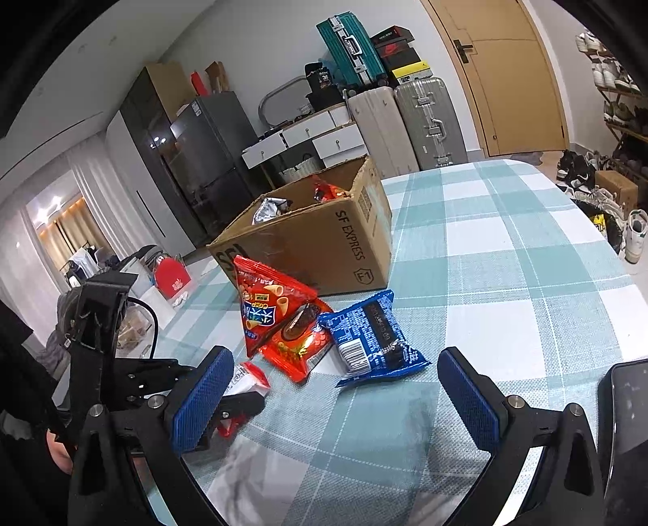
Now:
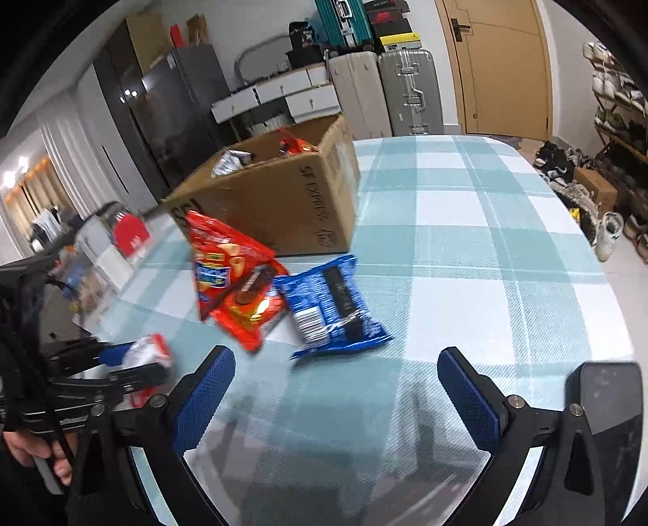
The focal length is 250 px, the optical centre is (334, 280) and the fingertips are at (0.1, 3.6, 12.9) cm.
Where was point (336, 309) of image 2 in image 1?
[377, 339]
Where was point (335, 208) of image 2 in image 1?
[371, 248]
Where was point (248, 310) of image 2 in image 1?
[294, 345]
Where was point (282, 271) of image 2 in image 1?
[325, 309]
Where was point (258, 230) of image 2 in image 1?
[300, 271]
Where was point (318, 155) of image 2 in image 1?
[350, 200]
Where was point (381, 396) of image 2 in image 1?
[419, 417]
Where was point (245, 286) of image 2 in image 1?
[291, 323]
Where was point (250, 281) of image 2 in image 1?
[295, 319]
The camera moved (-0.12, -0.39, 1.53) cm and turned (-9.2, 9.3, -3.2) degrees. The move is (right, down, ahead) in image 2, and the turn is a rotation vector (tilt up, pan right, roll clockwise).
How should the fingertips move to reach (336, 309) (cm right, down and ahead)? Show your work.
Match in image 1: (377, 339)
Lens distortion: too large to triangulate
Estimated depth ≈ 15.3 cm
Right of the camera = (x - centre x) * depth / focal length = (336 - 334) * 15.3 / 250 = 0.1 cm
Down from the camera = (y - centre y) * depth / focal length = (309 - 280) * 15.3 / 250 = 1.8 cm
Offset = (right, down, depth) - fingertips = (0.1, 1.8, 15.3) - (0.1, 3.6, 12.9) = (0.0, -1.8, 2.4) cm
Between the fingers? no
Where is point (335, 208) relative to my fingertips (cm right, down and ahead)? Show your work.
Match in image 1: (371, 248)
Lens distortion: small
Corrected for the turn = (371, 248) rotated by (9.2, -9.3, 3.2) degrees = (334, 208)
Shift in x = 334 - 335 = -1 px, too small to triangulate
Estimated depth ≈ 19.6 cm
Right of the camera ≈ 0.1 cm
Down from the camera ≈ -5.8 cm
Offset = (right, down, depth) - fingertips = (0.1, -5.8, 19.6) - (0.1, 3.6, 12.9) = (0.0, -9.4, 6.7) cm
Between the fingers? no
